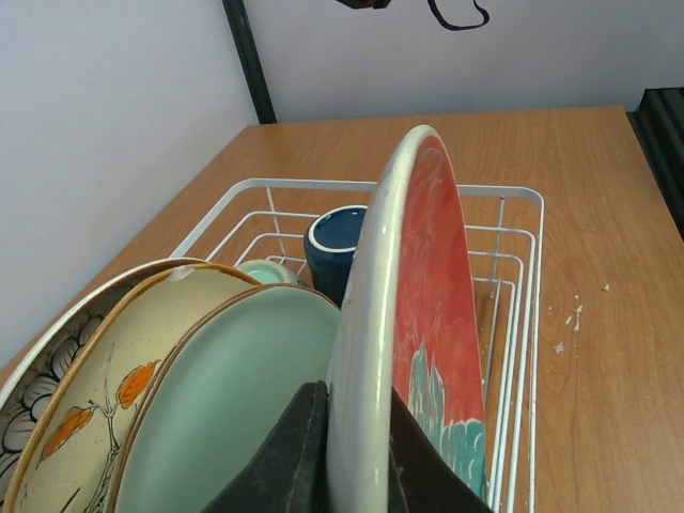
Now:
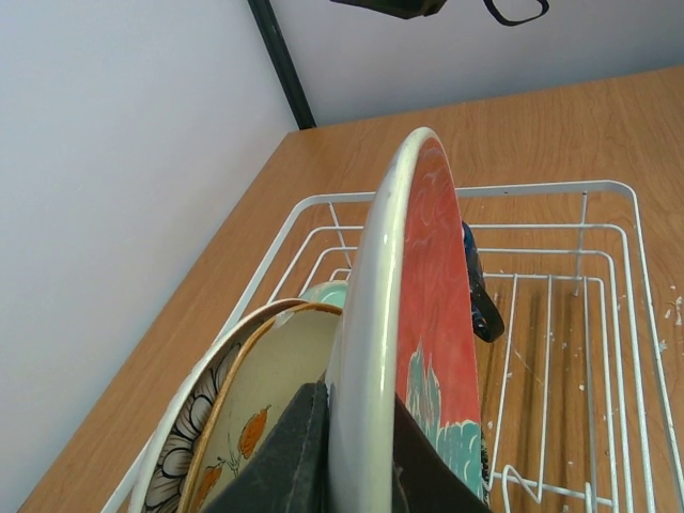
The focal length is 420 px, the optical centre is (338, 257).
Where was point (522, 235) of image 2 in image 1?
hidden
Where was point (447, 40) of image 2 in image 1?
[408, 54]
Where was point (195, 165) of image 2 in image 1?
[143, 141]
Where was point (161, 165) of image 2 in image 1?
[106, 135]
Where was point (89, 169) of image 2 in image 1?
[22, 126]
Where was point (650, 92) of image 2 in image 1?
[583, 125]
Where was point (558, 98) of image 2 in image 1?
[504, 121]
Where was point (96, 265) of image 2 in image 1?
[19, 227]
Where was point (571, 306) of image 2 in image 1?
[485, 307]
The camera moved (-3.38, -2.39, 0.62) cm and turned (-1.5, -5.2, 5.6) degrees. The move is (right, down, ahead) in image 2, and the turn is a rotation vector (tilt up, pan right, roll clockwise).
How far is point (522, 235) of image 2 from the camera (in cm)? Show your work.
Same point in image 1: hidden, so can't triangulate
Estimated depth ≈ 47.5 cm
